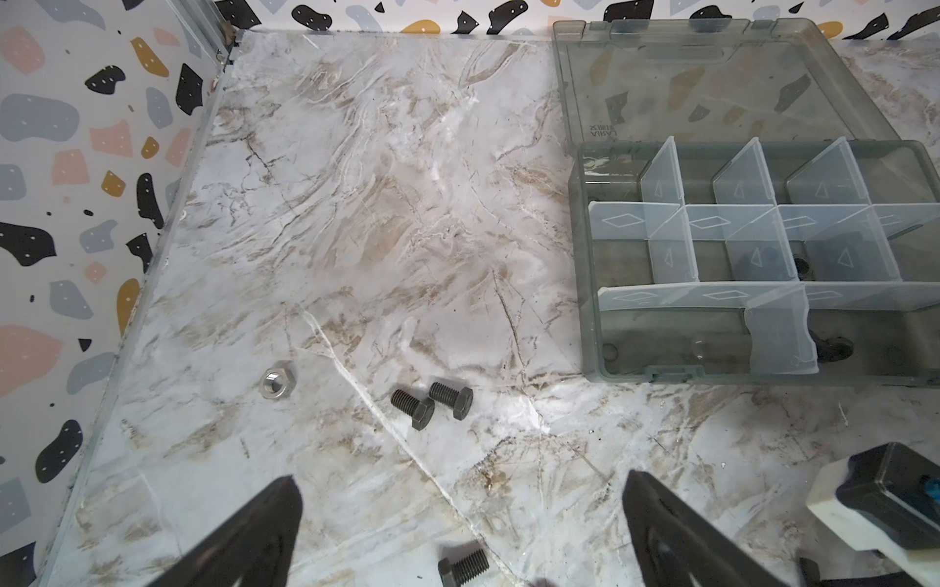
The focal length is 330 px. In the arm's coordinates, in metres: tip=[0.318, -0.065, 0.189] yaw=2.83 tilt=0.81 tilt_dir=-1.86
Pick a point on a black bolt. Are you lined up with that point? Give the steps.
Black bolt: pixel (455, 398)
Spot straight below the gripper: (466, 458)
Gap right in the picture ≈ -0.008 m
Gap up in the picture ≈ 0.042 m
Picture right, in the arm's axes = (cos(yaw), sin(yaw)) = (cos(2.83), sin(2.83)) = (-0.952, 0.307)
Picture up, in the arm's axes = (-sin(yaw), cos(yaw)) = (-0.307, -0.952)
Move = gap right · picture right + gap up · picture up = -0.008 · (-0.952, 0.307) + 0.042 · (-0.307, -0.952) = (-0.005, -0.042) m
Target = tip + move = (0.318, -0.065) + (-0.005, -0.042) = (0.313, -0.107) m
Length of the move = √((-0.005)² + (-0.042)²) = 0.042 m
Lined up (within 0.02 m)? 0.042 ≥ 0.02, so no
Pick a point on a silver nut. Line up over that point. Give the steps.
Silver nut: pixel (279, 380)
Spot straight below the gripper: (466, 458)
Gap right in the picture ≈ -0.163 m
Gap up in the picture ≈ 0.059 m
Picture right, in the arm's axes = (cos(yaw), sin(yaw)) = (cos(2.83), sin(2.83)) = (-0.952, 0.307)
Picture up, in the arm's axes = (-sin(yaw), cos(yaw)) = (-0.307, -0.952)
Move = gap right · picture right + gap up · picture up = -0.163 · (-0.952, 0.307) + 0.059 · (-0.307, -0.952) = (0.137, -0.106) m
Target = tip + move = (0.318, -0.065) + (0.137, -0.106) = (0.455, -0.171) m
Length of the move = √(0.137² + (-0.106)²) = 0.173 m
Lined up already (within 0.02 m)? 0.173 ≥ 0.02, so no
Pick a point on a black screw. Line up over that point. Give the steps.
Black screw: pixel (471, 565)
Spot straight below the gripper: (466, 458)
Gap right in the picture ≈ 0.003 m
Gap up in the picture ≈ -0.065 m
Picture right, in the arm's axes = (cos(yaw), sin(yaw)) = (cos(2.83), sin(2.83)) = (-0.952, 0.307)
Picture up, in the arm's axes = (-sin(yaw), cos(yaw)) = (-0.307, -0.952)
Move = gap right · picture right + gap up · picture up = 0.003 · (-0.952, 0.307) + (-0.065) · (-0.307, -0.952) = (0.017, 0.063) m
Target = tip + move = (0.318, -0.065) + (0.017, 0.063) = (0.335, -0.002) m
Length of the move = √(0.017² + 0.063²) = 0.065 m
Lined up already (within 0.02 m)? 0.065 ≥ 0.02, so no
